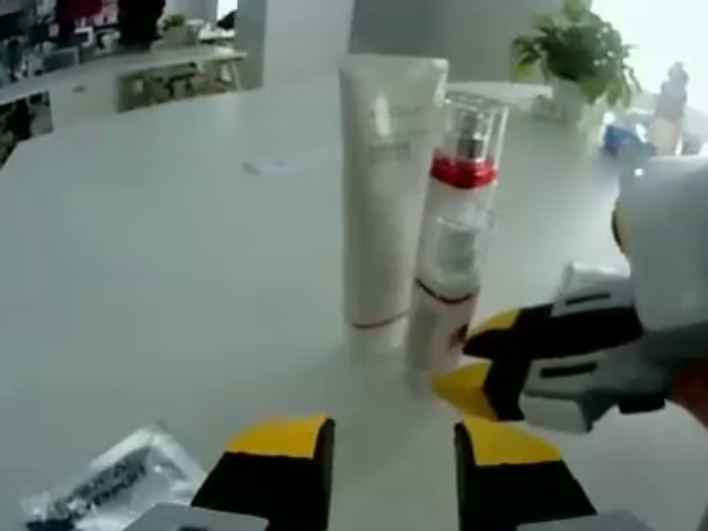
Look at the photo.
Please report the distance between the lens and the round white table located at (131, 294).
30.6 centimeters

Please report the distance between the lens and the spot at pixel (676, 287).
9.8 centimeters

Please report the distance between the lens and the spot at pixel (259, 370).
25.5 centimeters

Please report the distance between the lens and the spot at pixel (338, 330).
28.9 centimeters

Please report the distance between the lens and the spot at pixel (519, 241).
40.2 centimeters

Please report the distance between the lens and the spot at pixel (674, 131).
68.7 centimeters

